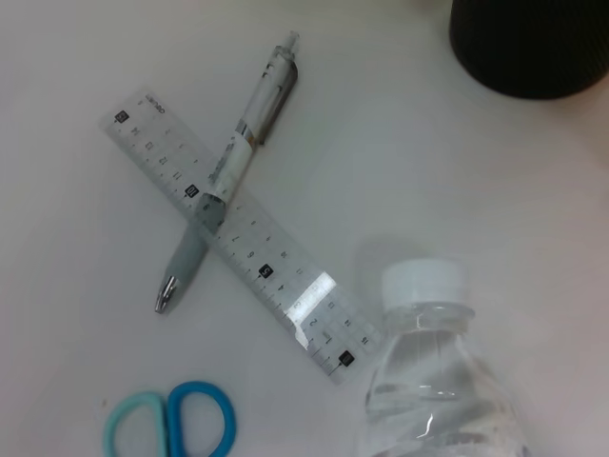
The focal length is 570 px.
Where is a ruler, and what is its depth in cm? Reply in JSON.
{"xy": [326, 321], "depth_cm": 24.1}
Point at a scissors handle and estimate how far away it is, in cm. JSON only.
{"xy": [185, 389], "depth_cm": 23.6}
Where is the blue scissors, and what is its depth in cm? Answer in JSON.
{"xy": [147, 399], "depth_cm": 23.8}
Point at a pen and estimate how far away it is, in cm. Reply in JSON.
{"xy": [280, 75], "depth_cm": 27.7}
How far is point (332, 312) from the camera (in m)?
0.24
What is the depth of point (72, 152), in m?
0.28
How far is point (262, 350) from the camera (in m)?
0.24
